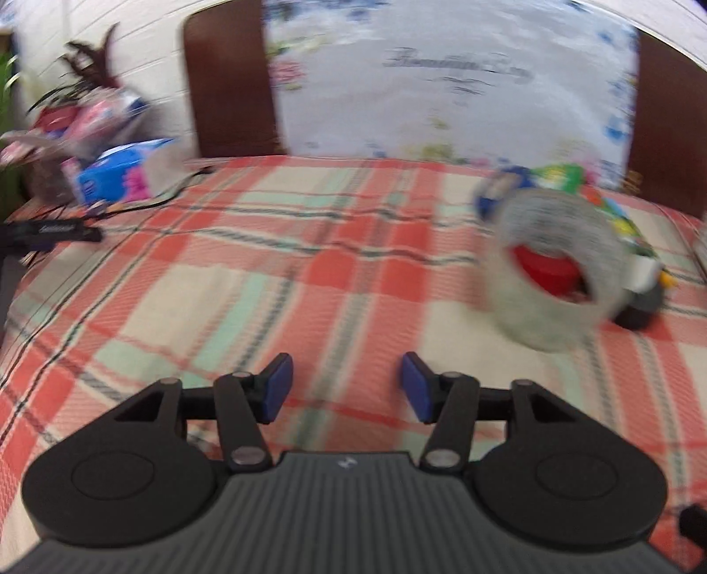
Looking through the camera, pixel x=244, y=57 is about 34 cm away.
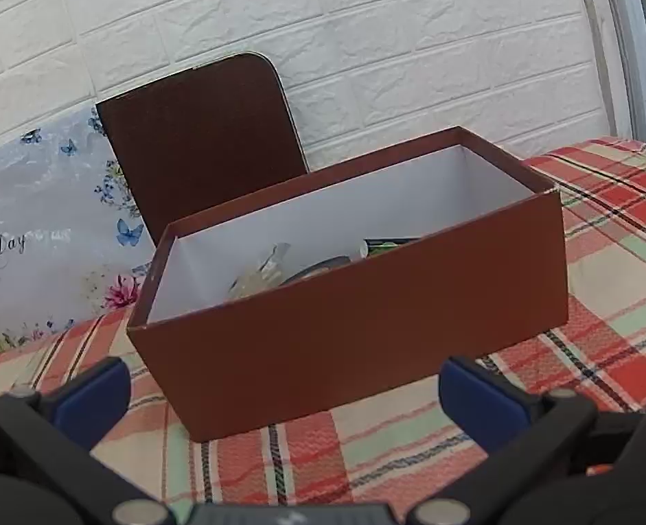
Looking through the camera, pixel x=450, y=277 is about 29 cm away.
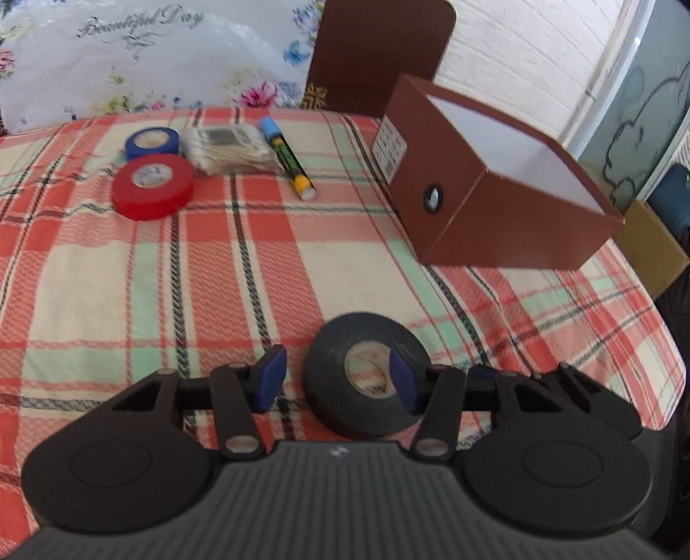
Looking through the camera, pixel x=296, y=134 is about 34 cm away.
